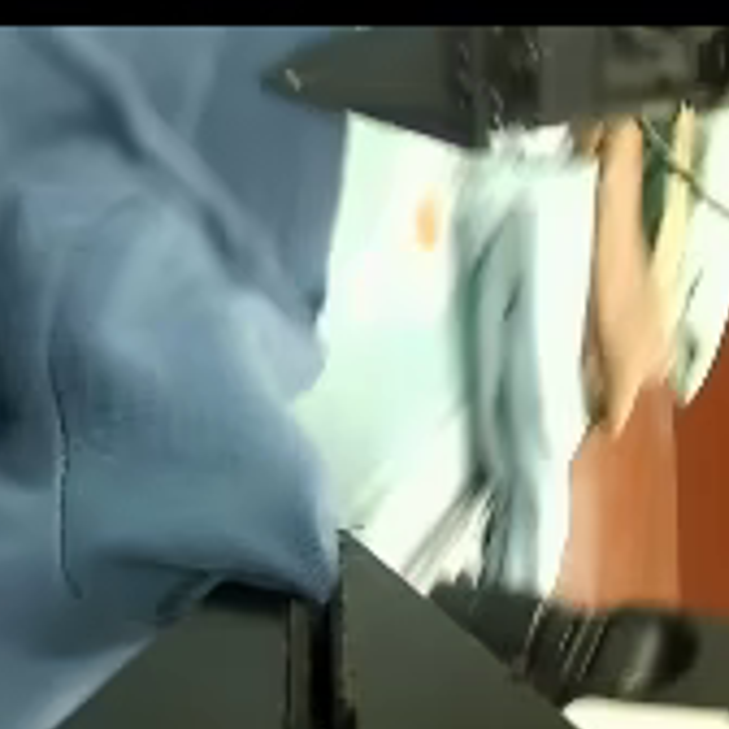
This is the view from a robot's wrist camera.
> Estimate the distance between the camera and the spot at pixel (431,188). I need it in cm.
Roughly 63.2 cm.
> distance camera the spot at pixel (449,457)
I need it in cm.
The depth is 68.0 cm.
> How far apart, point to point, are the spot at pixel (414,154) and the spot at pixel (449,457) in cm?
It comes to 19.8 cm.
